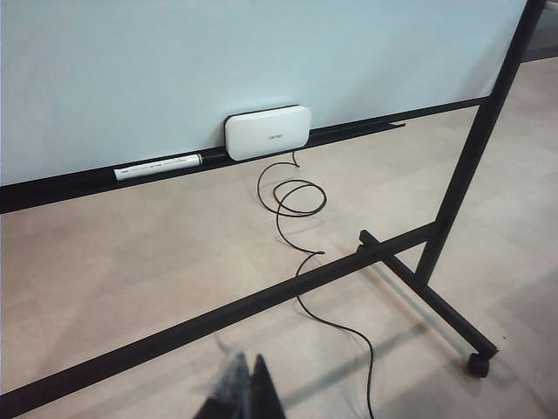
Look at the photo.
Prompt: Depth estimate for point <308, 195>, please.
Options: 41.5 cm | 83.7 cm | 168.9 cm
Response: 168.9 cm

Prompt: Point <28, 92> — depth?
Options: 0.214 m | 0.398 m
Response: 0.398 m

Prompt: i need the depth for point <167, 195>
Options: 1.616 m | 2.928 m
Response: 1.616 m

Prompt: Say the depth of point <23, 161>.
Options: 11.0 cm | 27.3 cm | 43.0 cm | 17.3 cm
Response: 43.0 cm

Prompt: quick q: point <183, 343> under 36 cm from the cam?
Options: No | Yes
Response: No

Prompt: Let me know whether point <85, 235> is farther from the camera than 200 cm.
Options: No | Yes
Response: No

